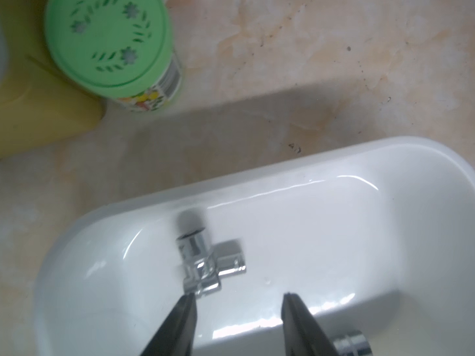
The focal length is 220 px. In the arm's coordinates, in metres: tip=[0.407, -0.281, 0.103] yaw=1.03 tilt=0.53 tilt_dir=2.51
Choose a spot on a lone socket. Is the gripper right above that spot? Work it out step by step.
Lone socket: at (352, 350)
Going straight down, the gripper lands at: (240, 254)
Gap right in the image ≈ 0.089 m
Gap up in the image ≈ -0.073 m
Image right, in the arm's axes = (cos(yaw), sin(yaw)) = (cos(1.03), sin(1.03)) = (0.515, 0.857)
Image up, in the arm's axes = (-sin(yaw), cos(yaw)) = (-0.857, 0.515)
Move = gap right × image right + gap up × image up = 0.089 × (0.515, 0.857) + (-0.073) × (-0.857, 0.515) = (0.108, 0.039) m
Goal = tip + move = (0.407, -0.281) + (0.108, 0.039) = (0.515, -0.242) m
Length of the move = √(0.108² + 0.039²) = 0.115 m
Lined up (within 0.02 m)? 0.115 ≥ 0.02, so no
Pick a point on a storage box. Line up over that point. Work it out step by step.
Storage box: at (313, 194)
Going straight down, the gripper lands at: (240, 254)
Gap right in the image ≈ 0.059 m
Gap up in the image ≈ 0.044 m
Image right, in the arm's axes = (cos(yaw), sin(yaw)) = (cos(1.03), sin(1.03)) = (0.515, 0.857)
Image up, in the arm's axes = (-sin(yaw), cos(yaw)) = (-0.857, 0.515)
Move = gap right × image right + gap up × image up = 0.059 × (0.515, 0.857) + 0.044 × (-0.857, 0.515) = (-0.007, 0.073) m
Goal = tip + move = (0.407, -0.281) + (-0.007, 0.073) = (0.400, -0.208) m
Length of the move = √((-0.007)² + 0.073²) = 0.073 m
Lined up before moving (within 0.02 m)? 0.073 ≥ 0.02, so no
